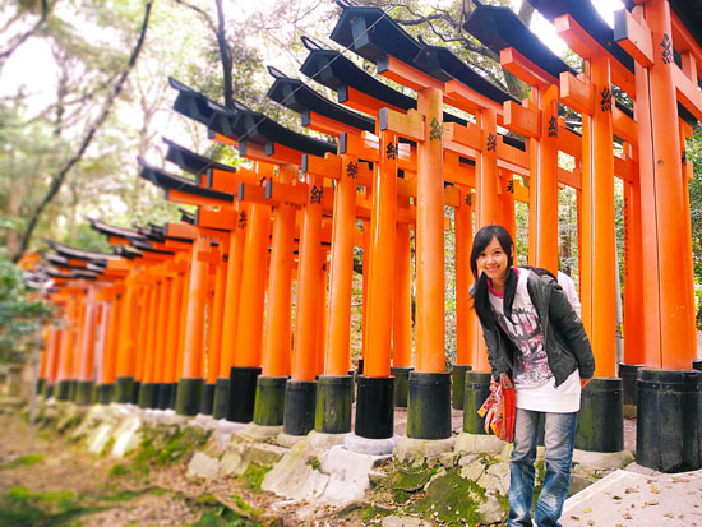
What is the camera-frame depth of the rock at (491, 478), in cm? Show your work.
Opposite edges: (501, 461), (501, 495)
True size across the view: about 30.1 cm
Size in the image = 495 - 461 = 34 px
Focal length: about 540 px
Distance = focal length * true size / size in the image = 540 * 30.1 / 34 = 478.1 cm
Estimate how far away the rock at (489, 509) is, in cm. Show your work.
Opposite edges: (475, 511), (507, 511)
True size across the view: about 26.5 cm
Size in the image = 507 - 475 = 32 px
Distance = focal length * true size / size in the image = 540 * 26.5 / 32 = 447.2 cm
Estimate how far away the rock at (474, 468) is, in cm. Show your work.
Opposite edges: (460, 470), (484, 470)
True size across the view: about 22.4 cm
Size in the image = 484 - 460 = 24 px
Distance = focal length * true size / size in the image = 540 * 22.4 / 24 = 504.0 cm
